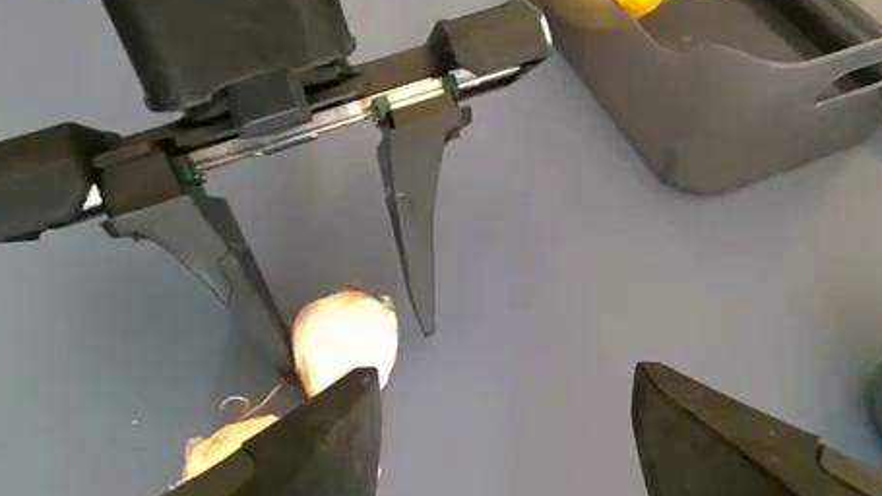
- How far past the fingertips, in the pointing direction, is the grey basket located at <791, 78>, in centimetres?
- about 14 cm
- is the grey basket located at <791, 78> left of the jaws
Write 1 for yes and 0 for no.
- 0
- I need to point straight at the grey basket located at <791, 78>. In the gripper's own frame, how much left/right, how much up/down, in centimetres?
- right by 11 cm, then up by 5 cm
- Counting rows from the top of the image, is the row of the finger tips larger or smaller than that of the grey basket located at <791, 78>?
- larger
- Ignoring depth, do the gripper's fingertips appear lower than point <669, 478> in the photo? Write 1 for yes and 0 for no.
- 0
